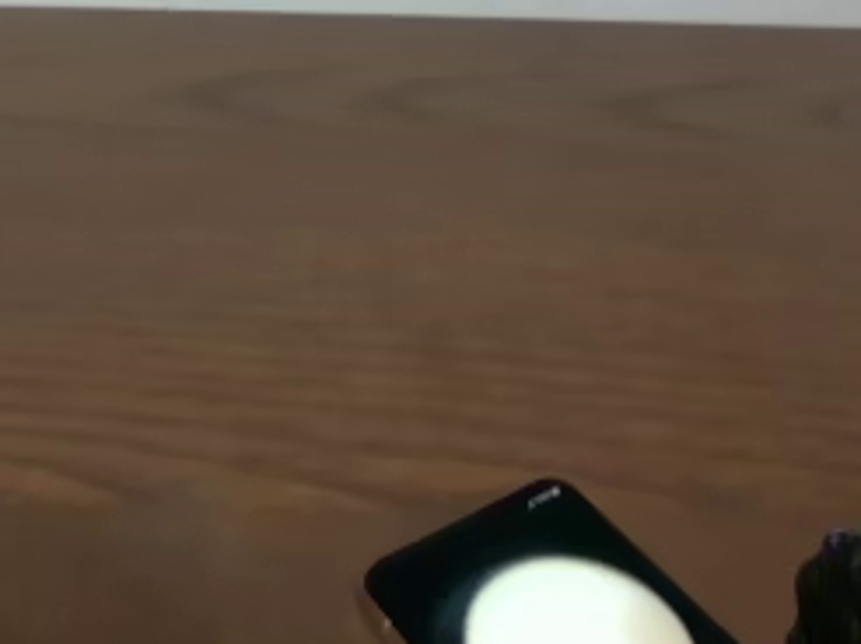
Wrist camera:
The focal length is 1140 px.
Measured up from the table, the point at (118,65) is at 0.000 m.
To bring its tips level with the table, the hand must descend 0.164 m.
